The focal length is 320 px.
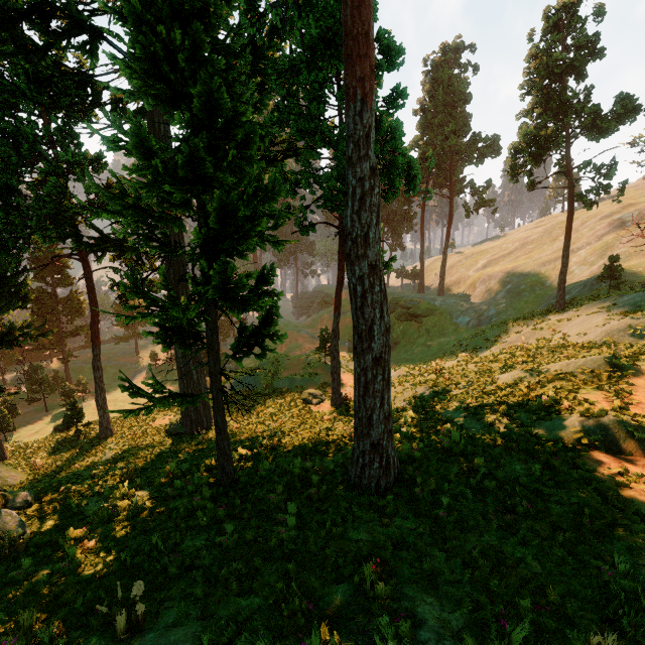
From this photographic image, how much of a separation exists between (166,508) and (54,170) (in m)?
19.5

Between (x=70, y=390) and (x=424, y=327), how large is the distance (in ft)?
148

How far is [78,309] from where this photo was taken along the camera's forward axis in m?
47.9

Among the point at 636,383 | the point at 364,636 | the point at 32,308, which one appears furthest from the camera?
the point at 32,308

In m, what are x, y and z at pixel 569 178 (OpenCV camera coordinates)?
(19.37, -11.24, 25.25)

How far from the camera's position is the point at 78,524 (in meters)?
8.97

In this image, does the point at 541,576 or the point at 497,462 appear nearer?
the point at 541,576

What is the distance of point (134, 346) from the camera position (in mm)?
68125

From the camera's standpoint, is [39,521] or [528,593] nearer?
[528,593]

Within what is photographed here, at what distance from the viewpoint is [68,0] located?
13797mm

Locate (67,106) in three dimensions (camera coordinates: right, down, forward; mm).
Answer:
(-15745, -13322, 19875)

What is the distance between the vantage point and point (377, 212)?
7215 mm

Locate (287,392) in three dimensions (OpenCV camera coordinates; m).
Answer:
(-2.77, 5.58, 25.70)

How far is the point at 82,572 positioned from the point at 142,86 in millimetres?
10307

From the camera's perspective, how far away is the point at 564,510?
6445 millimetres

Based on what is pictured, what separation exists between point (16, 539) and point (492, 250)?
7100 cm

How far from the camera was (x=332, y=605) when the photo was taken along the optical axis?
5012 mm

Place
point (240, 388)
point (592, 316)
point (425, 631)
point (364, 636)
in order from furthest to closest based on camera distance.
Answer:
point (240, 388) → point (592, 316) → point (364, 636) → point (425, 631)

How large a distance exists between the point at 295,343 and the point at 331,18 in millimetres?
42452

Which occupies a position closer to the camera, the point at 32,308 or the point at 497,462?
the point at 497,462

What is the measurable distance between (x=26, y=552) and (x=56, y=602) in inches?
129

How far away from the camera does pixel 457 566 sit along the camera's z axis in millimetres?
5391

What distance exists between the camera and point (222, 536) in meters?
7.23
